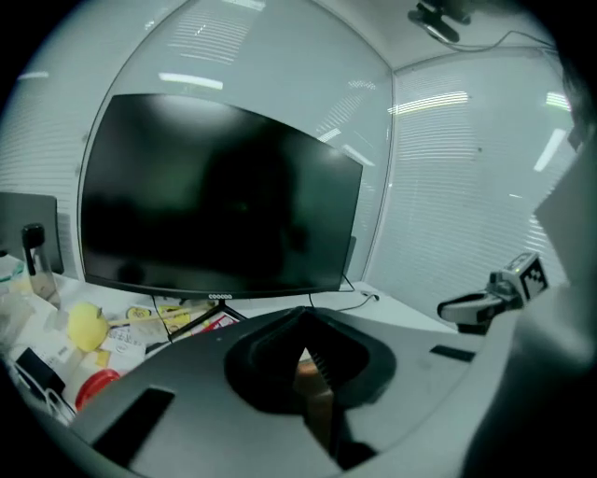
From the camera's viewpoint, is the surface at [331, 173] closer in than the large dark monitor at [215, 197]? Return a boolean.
False

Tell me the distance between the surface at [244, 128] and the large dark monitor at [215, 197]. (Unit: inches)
5.4

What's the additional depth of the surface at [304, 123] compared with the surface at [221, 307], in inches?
4.3

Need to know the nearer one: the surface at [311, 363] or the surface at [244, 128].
surface at [244, 128]

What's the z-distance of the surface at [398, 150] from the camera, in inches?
26.1

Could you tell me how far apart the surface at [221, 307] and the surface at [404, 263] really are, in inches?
31.8

